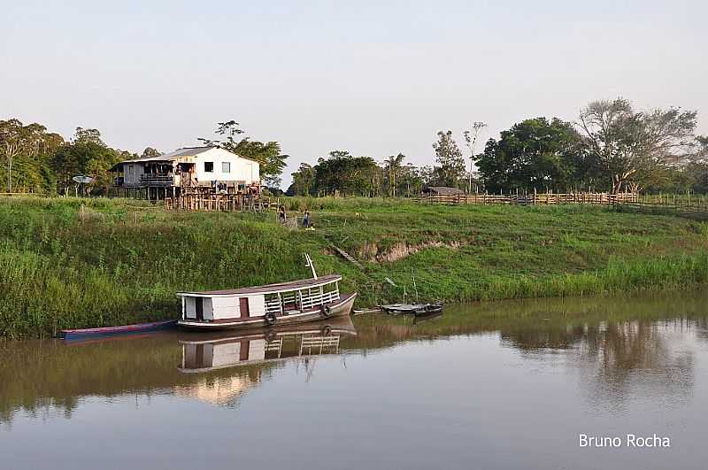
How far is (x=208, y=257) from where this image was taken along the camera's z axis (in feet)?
98.0

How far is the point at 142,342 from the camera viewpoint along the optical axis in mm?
23781

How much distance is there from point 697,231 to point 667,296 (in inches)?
570

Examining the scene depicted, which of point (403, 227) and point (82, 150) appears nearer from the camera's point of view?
point (403, 227)

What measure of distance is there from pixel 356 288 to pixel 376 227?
7.62 meters

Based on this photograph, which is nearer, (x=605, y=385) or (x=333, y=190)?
(x=605, y=385)

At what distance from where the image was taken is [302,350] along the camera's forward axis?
77.7 feet

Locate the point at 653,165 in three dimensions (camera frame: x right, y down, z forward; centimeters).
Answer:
(2799, -645, 6988)

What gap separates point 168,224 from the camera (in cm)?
3206

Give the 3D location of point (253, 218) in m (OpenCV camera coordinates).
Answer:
(-5.17, -0.87, 38.50)

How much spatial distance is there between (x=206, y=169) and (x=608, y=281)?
29.5m

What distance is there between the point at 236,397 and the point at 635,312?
58.4ft

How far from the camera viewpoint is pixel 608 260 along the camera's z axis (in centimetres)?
3678

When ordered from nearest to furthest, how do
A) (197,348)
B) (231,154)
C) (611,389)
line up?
1. (611,389)
2. (197,348)
3. (231,154)

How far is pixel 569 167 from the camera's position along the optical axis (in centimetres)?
7206

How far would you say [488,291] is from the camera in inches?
1246

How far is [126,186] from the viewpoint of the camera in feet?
174

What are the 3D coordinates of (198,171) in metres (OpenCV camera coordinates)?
(-10.85, -4.45, 52.22)

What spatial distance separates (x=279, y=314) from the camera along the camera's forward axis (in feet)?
86.2

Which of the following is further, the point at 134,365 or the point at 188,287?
the point at 188,287

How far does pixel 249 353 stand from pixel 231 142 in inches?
2013

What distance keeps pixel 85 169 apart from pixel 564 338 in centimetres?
5032

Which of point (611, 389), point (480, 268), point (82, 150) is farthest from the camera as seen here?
point (82, 150)
